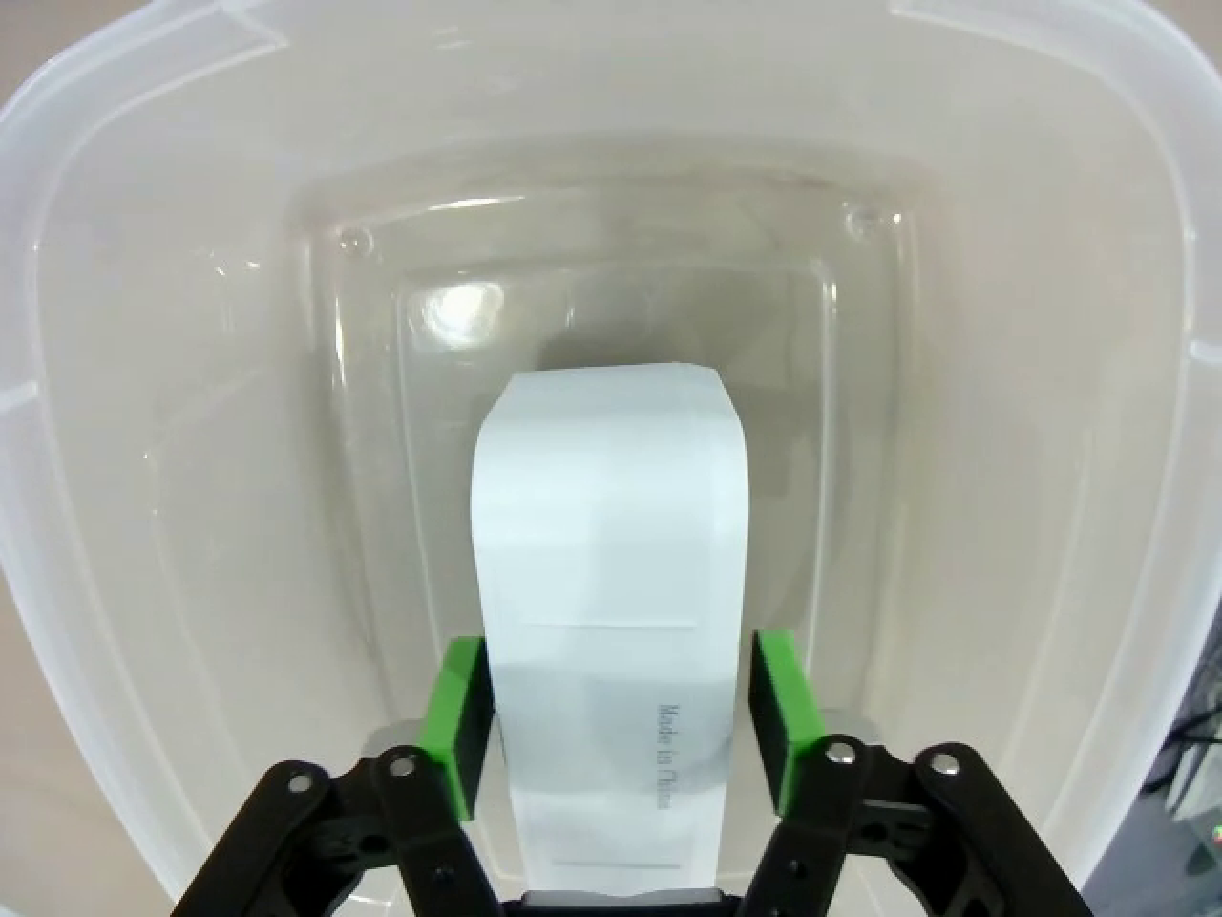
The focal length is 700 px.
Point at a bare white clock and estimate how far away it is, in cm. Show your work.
Position in the image: (608, 610)
Endpoints: (485, 636), (740, 625)
Span in pixels = √((740 - 485)² + (636 - 625)²) = 255 px
Actual span ≈ 4.2 cm
Depth = focal length × actual span / span in pixels = 700 × 4.2 / 255 = 11.5 cm
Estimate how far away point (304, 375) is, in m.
0.178
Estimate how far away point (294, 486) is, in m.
0.183
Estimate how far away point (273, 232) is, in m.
0.156
